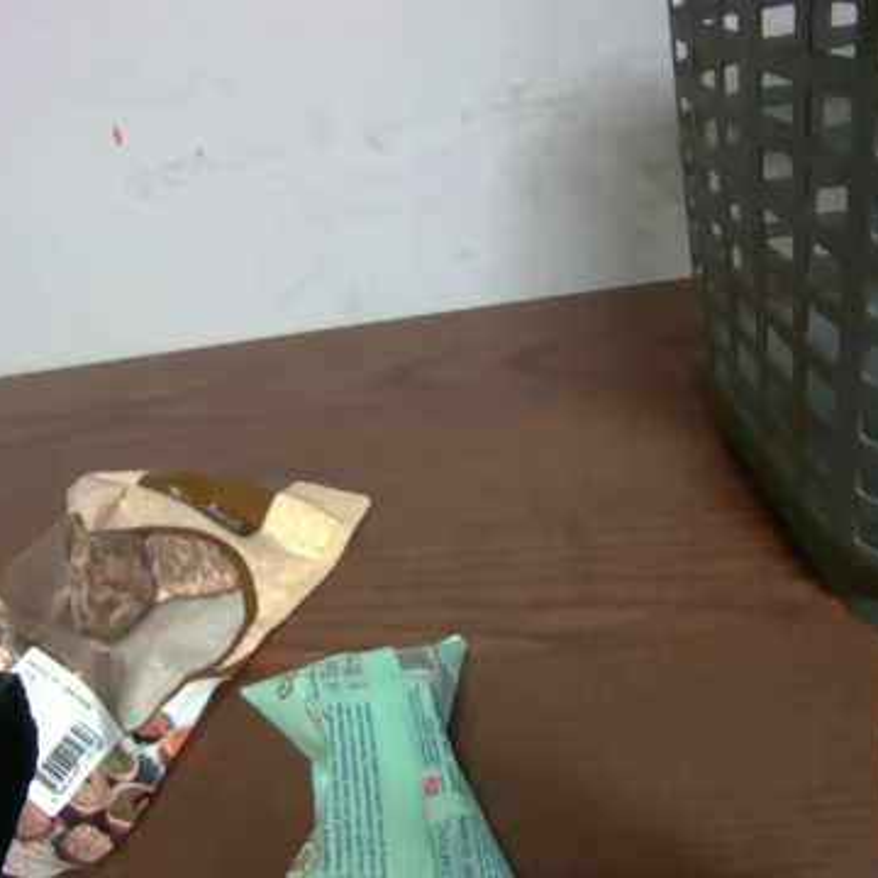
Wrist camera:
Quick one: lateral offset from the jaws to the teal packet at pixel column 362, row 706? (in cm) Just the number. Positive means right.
-1.4
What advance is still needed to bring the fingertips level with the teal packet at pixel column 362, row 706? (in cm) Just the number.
11.7
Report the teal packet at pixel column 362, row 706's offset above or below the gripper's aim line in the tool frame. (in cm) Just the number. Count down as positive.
11.4
